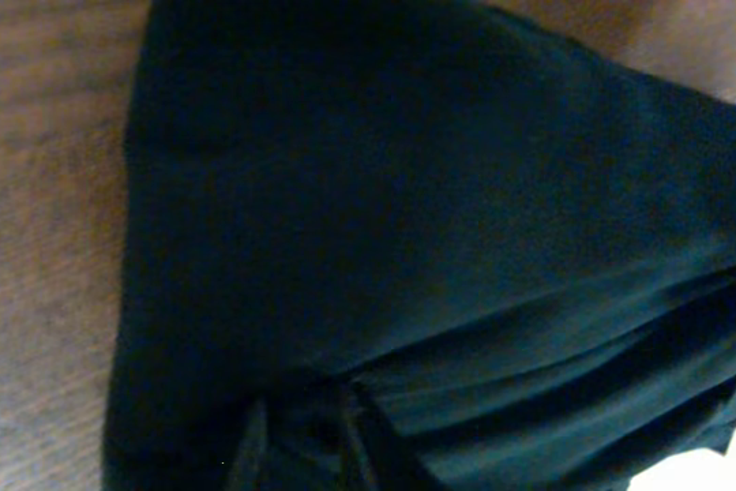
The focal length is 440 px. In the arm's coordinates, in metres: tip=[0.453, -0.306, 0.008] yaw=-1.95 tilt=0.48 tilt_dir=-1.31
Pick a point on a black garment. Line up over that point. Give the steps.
Black garment: pixel (435, 198)
Going straight down, the gripper lands at: (279, 377)
Offset right in the picture ≈ 0.044 m
Offset up in the picture ≈ 0.042 m
Picture right, in the arm's axes = (cos(yaw), sin(yaw)) = (cos(-1.95), sin(-1.95)) = (-0.370, -0.929)
Picture up, in the arm's axes = (-sin(yaw), cos(yaw)) = (0.929, -0.370)
Move = offset right * picture right + offset up * picture up = 0.044 * (-0.370, -0.929) + 0.042 * (0.929, -0.370) = (0.023, -0.056) m
Target = tip + move = (0.453, -0.306) + (0.023, -0.056) = (0.476, -0.362) m
Distance to move = sqrt(0.023^2 + (-0.056)^2) = 0.061 m
Lined up before moving (within 0.02 m)? 0.061 >= 0.02, so no
